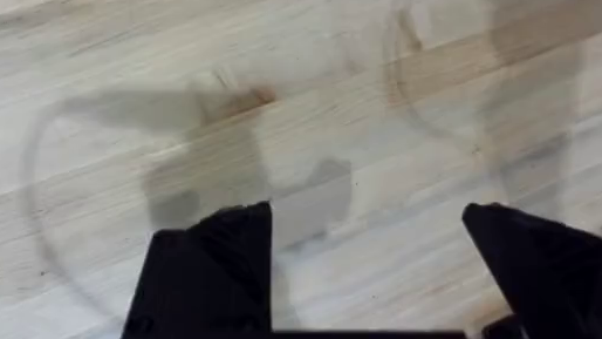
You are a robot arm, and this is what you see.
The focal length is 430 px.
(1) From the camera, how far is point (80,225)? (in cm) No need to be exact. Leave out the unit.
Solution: 36
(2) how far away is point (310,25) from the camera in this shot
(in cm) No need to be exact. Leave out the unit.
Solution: 42
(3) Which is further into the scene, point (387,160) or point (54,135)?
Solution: point (387,160)
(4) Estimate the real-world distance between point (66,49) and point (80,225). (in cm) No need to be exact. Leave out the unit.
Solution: 15
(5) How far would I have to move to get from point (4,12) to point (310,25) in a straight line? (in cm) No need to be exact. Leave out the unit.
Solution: 26
